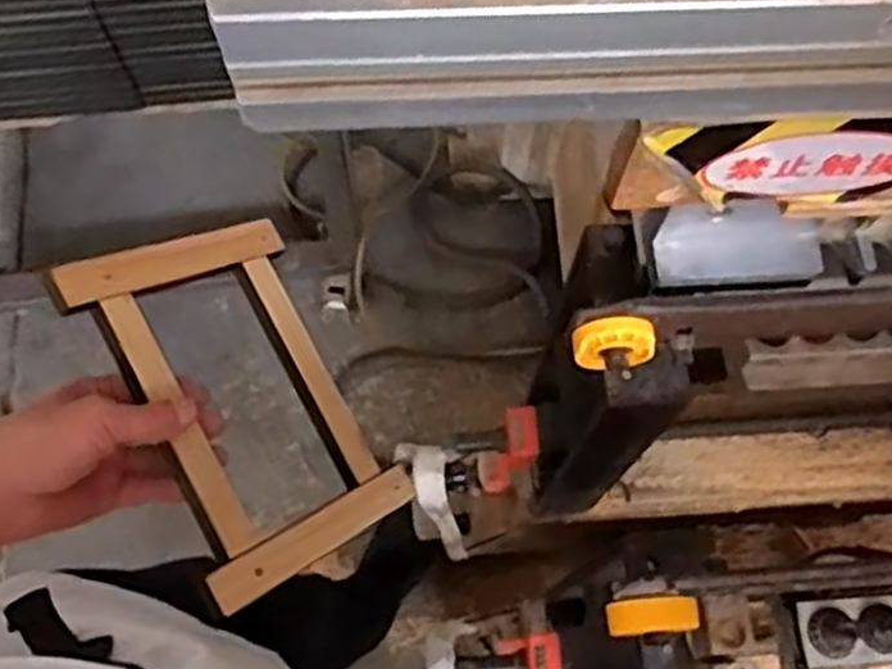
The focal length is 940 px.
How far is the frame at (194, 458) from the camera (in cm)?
64.6
